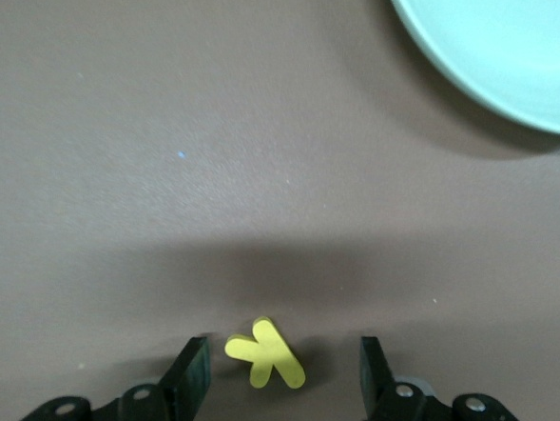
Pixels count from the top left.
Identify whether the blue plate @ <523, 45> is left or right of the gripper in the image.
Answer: Right.
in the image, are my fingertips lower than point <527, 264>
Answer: Yes.
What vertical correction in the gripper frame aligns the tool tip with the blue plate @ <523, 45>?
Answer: Up: 0.144 m.
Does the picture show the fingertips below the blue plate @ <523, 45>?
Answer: Yes.
